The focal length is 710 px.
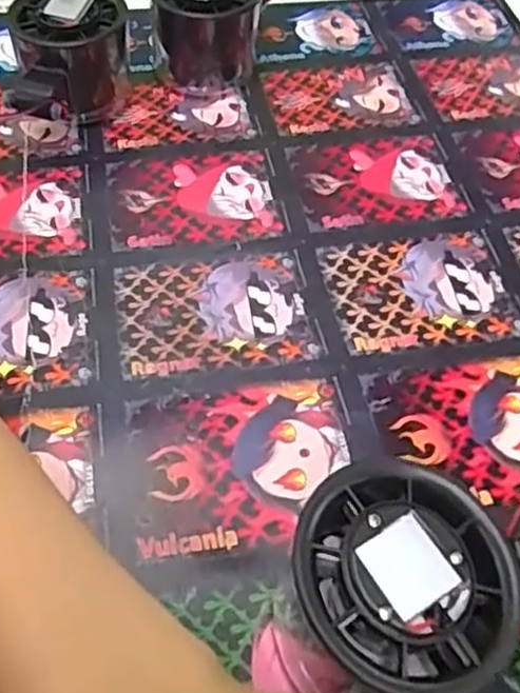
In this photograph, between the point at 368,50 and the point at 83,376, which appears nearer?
the point at 83,376

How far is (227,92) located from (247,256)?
0.114 m

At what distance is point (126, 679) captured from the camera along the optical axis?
185 mm

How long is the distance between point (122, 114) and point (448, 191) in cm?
17.3

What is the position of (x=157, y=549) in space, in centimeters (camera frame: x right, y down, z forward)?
(-3.4, 6.4, 25.0)

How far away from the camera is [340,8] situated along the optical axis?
429mm

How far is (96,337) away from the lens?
0.947 ft

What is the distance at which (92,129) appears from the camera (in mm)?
353

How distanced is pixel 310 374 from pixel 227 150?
0.435 feet

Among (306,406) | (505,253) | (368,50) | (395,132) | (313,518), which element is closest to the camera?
(313,518)

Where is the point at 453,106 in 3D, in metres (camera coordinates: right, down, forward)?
(0.107, -0.132, 0.382)

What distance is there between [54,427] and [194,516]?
59 mm

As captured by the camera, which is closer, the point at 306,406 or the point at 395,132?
the point at 306,406

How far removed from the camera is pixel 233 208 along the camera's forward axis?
1.092 feet

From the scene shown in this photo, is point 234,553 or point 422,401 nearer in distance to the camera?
point 234,553

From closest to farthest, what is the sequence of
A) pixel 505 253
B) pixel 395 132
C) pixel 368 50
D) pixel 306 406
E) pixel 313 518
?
pixel 313 518, pixel 306 406, pixel 505 253, pixel 395 132, pixel 368 50

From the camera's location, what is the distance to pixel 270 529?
259 millimetres

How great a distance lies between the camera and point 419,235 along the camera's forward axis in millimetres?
333

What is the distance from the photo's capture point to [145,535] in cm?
25.2

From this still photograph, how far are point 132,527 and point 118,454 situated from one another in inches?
1.00

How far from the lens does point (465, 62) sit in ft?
1.325

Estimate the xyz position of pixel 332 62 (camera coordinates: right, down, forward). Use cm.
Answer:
(4.3, -16.6, 39.8)

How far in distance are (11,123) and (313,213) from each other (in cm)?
16.4
